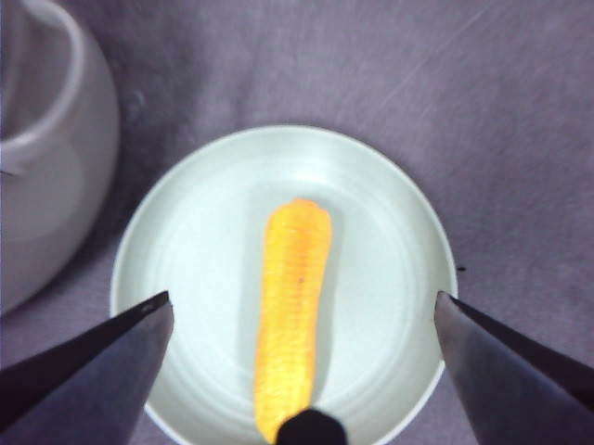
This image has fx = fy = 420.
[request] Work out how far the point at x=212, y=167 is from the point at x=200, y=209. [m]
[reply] 0.029 metres
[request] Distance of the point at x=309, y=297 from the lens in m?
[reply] 0.227 metres
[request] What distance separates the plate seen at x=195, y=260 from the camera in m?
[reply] 0.268 metres
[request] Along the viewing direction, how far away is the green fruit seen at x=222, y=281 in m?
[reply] I don't see any green fruit in this image.
